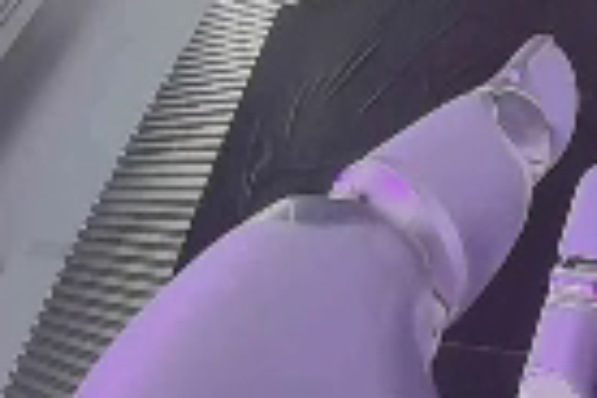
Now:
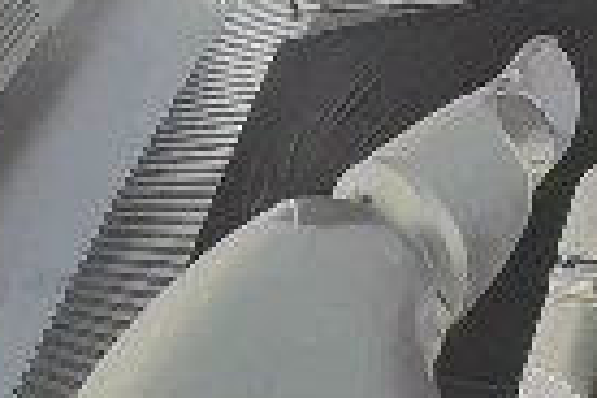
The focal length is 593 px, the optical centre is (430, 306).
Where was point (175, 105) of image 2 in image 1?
[174, 71]
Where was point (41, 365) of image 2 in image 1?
[42, 334]
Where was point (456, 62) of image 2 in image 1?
[456, 25]
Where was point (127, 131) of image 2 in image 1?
[126, 98]
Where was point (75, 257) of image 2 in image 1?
[76, 225]
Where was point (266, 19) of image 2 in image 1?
out of view
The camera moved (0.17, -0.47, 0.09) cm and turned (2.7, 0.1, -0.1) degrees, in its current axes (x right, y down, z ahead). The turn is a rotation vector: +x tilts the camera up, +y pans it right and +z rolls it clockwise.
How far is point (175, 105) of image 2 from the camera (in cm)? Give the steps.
In image 1: (174, 71)
Lens distortion: too large to triangulate
Depth by eye ≈ 211.7 cm
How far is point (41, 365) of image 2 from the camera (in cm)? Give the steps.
In image 1: (42, 334)
Lens distortion: too large to triangulate
Depth by eye ≈ 174.7 cm
